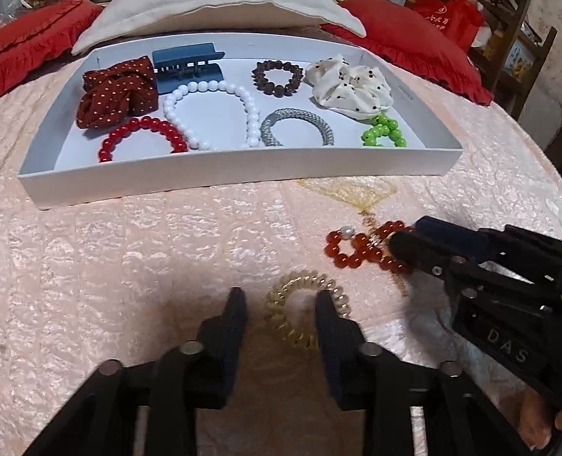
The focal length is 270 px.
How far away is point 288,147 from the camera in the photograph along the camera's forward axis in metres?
0.150

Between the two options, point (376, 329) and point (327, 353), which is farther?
point (376, 329)

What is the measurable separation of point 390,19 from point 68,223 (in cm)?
59.1

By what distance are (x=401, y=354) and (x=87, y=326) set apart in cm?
16.0

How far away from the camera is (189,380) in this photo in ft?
0.212

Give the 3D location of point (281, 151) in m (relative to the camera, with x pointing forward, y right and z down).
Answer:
(0.150, 0.000, -0.043)

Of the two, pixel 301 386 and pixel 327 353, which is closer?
pixel 327 353

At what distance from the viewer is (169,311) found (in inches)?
4.57

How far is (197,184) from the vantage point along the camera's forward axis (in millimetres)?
156

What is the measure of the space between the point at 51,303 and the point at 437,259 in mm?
202

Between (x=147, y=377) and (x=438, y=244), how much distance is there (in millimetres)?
142

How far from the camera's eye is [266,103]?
22.1cm

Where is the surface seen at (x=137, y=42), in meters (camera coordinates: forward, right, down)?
(0.221, -0.158, -0.206)

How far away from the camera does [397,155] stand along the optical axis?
0.179 metres

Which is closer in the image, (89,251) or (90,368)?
(90,368)

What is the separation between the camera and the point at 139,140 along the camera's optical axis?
0.561 ft

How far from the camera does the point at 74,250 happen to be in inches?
4.73

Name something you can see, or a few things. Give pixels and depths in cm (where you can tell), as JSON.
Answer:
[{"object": "white tray", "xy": [238, 174], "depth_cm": 15.8}, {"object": "gold spiral hair tie", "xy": [306, 312]}]
